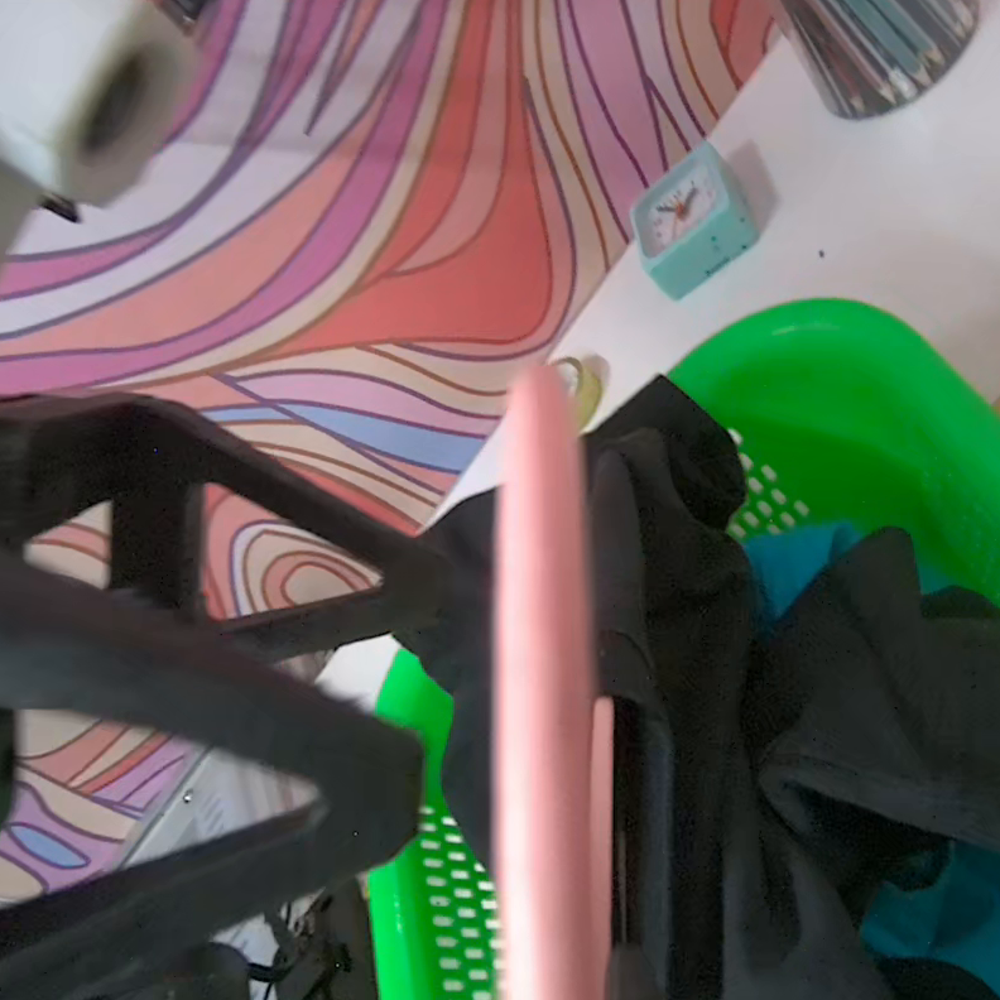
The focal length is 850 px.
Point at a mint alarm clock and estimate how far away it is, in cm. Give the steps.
Pixel: (692, 225)
Edge pixels: (640, 258), (738, 186)
Size in the image = sqrt((738 - 640)^2 + (258 - 186)^2) = 122 px
Real size ≈ 6.5 cm
Depth = focal length * real size / size in the image = 850 * 6.5 / 122 = 45.3 cm
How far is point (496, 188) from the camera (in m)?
0.56
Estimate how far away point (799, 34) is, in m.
0.43
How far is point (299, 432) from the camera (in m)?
0.57
